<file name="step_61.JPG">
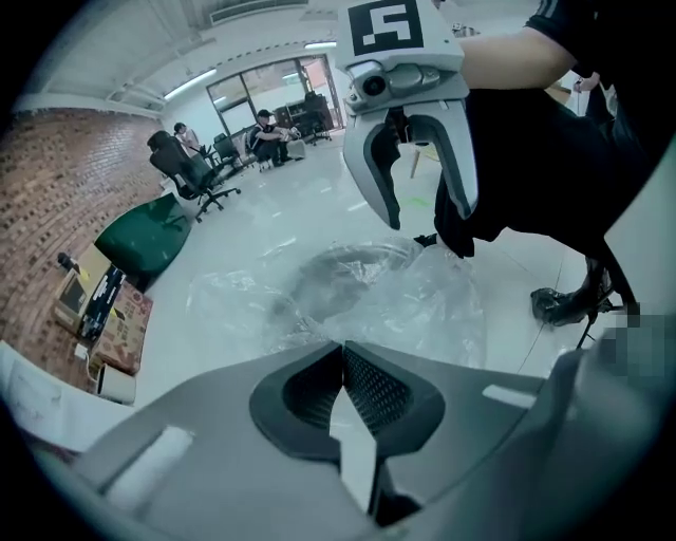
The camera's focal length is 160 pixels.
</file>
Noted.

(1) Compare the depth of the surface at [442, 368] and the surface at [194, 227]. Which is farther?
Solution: Farther: the surface at [194, 227]
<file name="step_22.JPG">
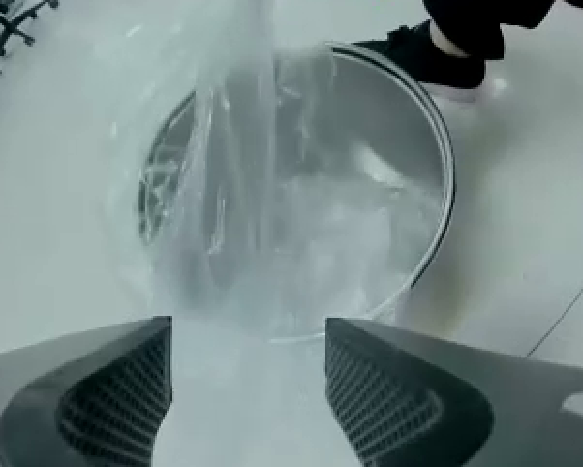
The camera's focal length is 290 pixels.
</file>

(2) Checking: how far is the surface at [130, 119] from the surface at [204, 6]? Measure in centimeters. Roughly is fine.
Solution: roughly 46 centimetres
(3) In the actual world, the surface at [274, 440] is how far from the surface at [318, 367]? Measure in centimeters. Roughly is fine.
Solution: approx 14 centimetres
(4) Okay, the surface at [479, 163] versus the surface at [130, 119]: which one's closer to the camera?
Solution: The surface at [479, 163] is closest.
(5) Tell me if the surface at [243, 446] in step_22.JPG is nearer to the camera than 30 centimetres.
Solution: no
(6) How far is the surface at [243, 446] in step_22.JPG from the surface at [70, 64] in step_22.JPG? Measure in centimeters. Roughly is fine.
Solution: Somewhere around 140 centimetres.
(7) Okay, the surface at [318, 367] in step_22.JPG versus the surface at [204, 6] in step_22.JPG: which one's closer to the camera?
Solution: The surface at [318, 367] in step_22.JPG is the nearer one.
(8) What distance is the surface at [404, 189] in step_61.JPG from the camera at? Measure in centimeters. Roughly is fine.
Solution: Around 92 centimetres.
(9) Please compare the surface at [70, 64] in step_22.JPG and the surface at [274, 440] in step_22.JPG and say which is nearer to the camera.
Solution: It's the surface at [274, 440] in step_22.JPG.
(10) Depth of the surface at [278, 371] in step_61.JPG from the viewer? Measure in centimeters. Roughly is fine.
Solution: Close to 7 centimetres.
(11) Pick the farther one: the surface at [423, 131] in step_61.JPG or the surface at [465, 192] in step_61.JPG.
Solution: Probably the surface at [423, 131] in step_61.JPG.
